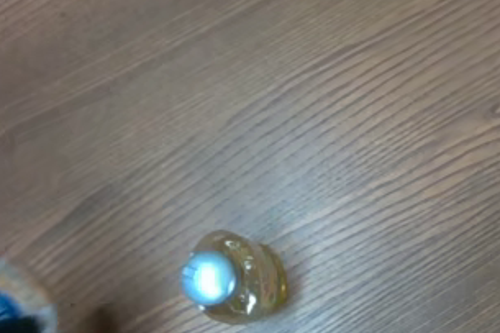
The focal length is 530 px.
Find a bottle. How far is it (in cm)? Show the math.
Position in the image: (233, 278)
Edge pixels: (219, 321), (251, 240)
Size in the image = √((251 - 219)² + (321 - 240)²) = 87 px
True size ≈ 6.3 cm
Distance = focal length · true size / size in the image = 530 · 6.3 / 87 = 38.4 cm
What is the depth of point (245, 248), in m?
0.396
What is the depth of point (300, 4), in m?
0.509
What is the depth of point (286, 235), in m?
0.465
